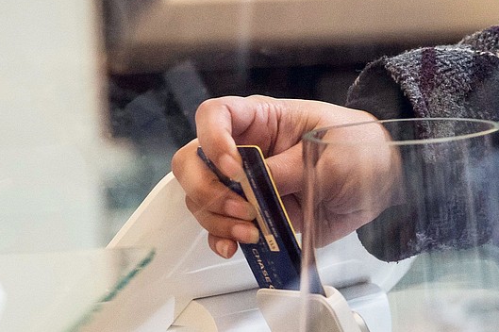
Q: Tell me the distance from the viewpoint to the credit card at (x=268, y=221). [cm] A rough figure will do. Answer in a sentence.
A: The z-distance from the camera to the credit card at (x=268, y=221) is 55 centimetres.
